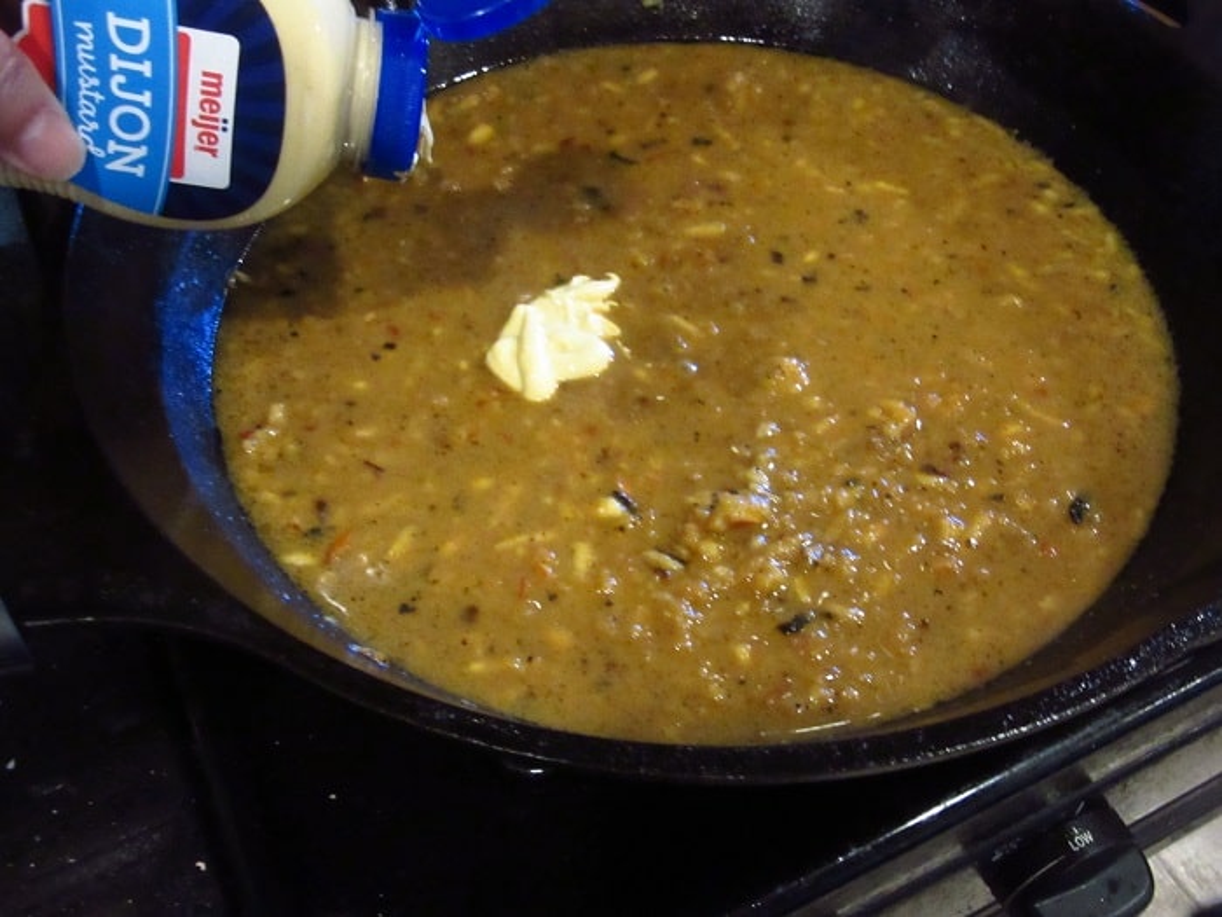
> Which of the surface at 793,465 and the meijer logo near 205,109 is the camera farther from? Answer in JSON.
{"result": "surface at 793,465"}
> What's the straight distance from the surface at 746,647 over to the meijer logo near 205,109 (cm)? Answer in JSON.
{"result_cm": 19.1}
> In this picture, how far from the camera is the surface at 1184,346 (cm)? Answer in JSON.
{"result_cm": 59.2}
